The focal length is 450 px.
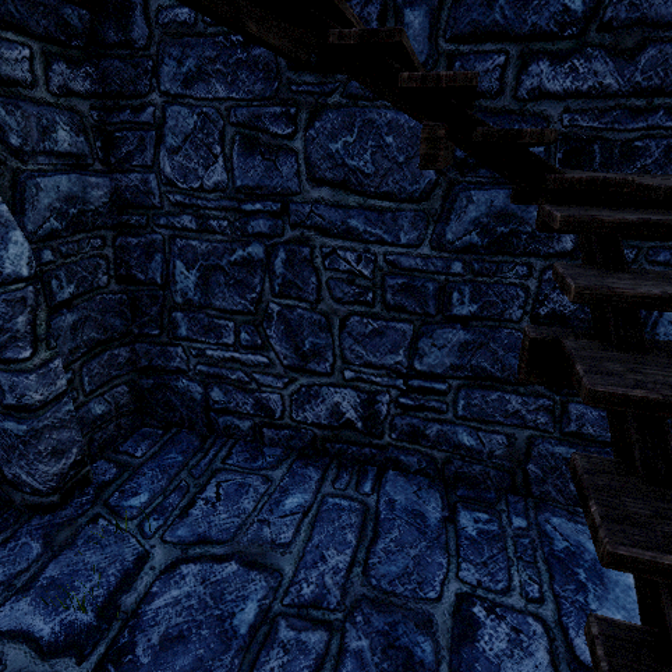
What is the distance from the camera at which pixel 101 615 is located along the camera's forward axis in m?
3.51

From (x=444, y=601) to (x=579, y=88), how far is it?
413 centimetres

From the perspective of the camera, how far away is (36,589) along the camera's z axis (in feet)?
12.1

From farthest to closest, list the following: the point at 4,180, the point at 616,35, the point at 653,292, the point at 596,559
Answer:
1. the point at 596,559
2. the point at 4,180
3. the point at 616,35
4. the point at 653,292

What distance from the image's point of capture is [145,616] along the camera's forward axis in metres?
3.51

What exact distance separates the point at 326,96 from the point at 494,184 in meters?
1.65

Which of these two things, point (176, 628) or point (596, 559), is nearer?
point (176, 628)

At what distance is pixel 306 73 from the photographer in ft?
12.3

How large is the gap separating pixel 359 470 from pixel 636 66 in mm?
4421

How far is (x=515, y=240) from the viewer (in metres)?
3.83

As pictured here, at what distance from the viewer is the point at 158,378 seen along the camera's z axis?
546 cm

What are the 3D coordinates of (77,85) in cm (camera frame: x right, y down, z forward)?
(-243, -236, 402)

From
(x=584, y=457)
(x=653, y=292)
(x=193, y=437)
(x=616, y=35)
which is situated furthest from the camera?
(x=193, y=437)

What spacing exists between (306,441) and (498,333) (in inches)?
97.2

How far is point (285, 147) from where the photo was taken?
4.05 meters

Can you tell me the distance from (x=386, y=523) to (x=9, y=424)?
3.52m

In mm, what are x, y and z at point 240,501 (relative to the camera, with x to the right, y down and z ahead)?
(-952, 1625, 4597)

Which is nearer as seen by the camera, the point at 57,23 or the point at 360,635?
the point at 360,635

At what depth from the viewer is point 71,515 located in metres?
4.38

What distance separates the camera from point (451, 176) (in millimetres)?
3770

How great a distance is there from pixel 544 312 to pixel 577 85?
1.85 metres

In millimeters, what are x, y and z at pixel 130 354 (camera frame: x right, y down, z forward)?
(-2404, 199, 5249)
